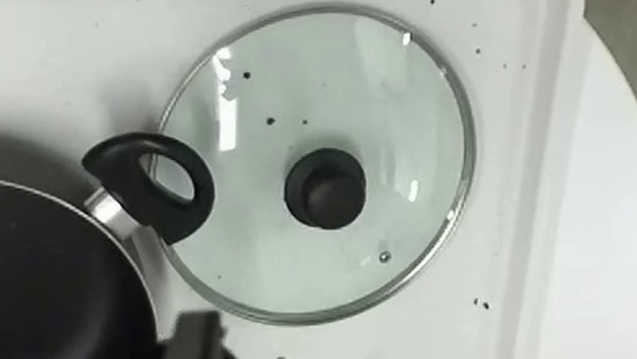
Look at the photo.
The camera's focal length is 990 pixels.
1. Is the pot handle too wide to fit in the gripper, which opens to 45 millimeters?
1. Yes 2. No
1
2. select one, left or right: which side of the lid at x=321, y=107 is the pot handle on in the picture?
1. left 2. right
1
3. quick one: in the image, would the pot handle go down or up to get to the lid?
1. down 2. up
2
